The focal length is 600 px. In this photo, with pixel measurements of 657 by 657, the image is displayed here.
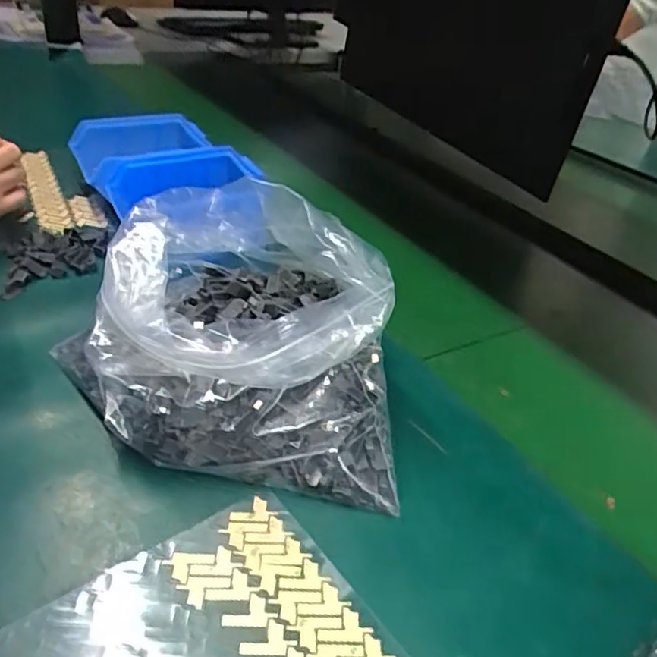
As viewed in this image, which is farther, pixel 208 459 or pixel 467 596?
pixel 208 459

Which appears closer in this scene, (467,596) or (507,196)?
(467,596)

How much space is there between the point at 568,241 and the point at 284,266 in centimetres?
39.1

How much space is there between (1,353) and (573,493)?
420mm

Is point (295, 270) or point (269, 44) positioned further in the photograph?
point (269, 44)

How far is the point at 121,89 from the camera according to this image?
107.5cm

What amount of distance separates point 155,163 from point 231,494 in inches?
15.00

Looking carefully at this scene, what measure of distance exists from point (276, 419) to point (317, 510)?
2.32 inches

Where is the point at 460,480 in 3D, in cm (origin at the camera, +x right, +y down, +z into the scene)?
(8.4, 9.7, 38.1)

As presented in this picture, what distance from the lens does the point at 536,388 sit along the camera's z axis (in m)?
0.48

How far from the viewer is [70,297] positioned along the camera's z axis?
0.50 meters

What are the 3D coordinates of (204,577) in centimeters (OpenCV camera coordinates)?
(-6.5, 13.0, 31.1)

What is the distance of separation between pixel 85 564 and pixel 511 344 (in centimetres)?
37.1

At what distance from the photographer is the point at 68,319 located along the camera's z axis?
1.549 feet

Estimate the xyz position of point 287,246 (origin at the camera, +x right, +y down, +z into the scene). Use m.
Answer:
(-0.031, -0.063, 0.459)

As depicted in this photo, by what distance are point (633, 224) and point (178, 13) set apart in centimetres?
113.3

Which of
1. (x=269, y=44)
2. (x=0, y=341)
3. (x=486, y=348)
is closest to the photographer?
(x=0, y=341)

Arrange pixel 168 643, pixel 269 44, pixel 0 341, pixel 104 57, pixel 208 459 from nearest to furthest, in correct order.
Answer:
pixel 168 643 → pixel 208 459 → pixel 0 341 → pixel 104 57 → pixel 269 44

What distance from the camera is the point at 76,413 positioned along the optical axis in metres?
0.40

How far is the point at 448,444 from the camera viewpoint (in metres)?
0.41

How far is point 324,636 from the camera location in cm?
29.1

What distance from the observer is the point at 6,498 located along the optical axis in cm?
34.1

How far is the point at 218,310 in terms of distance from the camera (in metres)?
0.40
